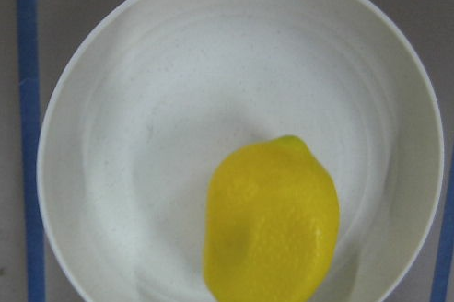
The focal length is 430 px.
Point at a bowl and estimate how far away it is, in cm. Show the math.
Location: (227, 55)
Edge pixels: (38, 162), (442, 162)
Apparent size = 442 - 38 = 404 px
True size ≈ 20.1 cm
Distance = focal length × true size / apparent size = 430 × 20.1 / 404 = 21.4 cm
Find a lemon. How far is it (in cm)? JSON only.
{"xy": [278, 239], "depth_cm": 20.4}
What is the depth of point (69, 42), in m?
0.206
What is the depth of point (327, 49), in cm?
21.4
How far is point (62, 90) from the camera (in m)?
0.205
